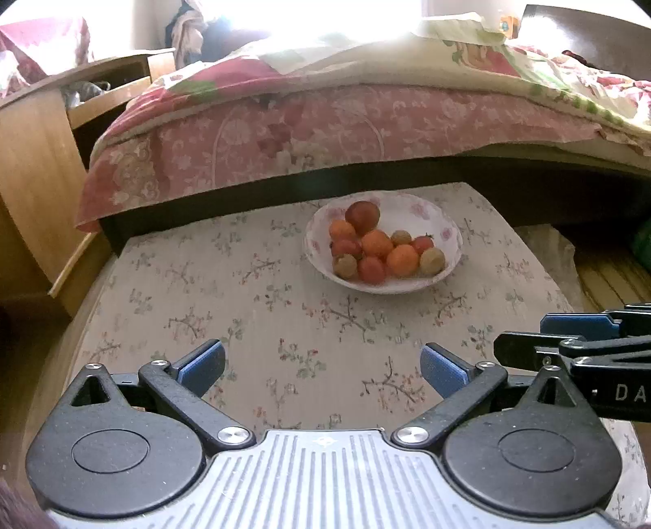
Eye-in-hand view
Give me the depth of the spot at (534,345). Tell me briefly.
12.3 cm or so.
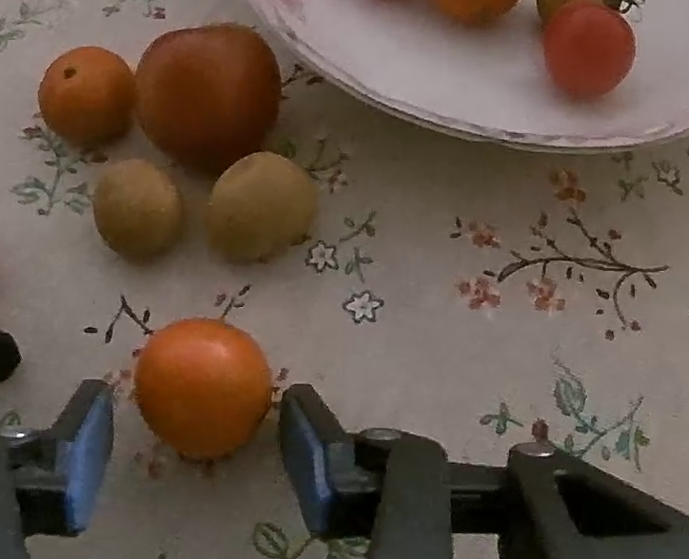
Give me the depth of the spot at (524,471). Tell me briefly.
9.1 cm or so.
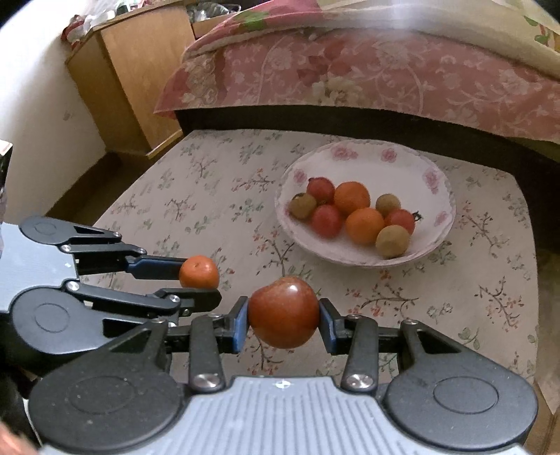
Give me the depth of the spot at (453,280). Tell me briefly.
19.6 cm or so.
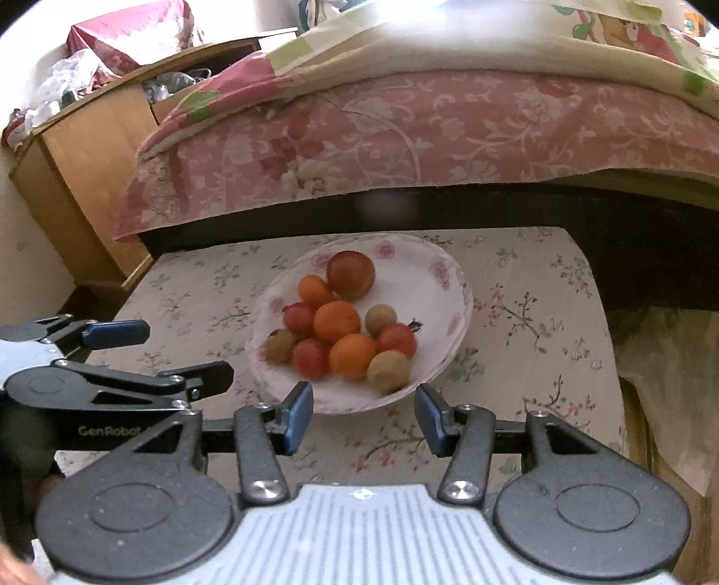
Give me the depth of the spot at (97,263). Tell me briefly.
75.6 cm or so.
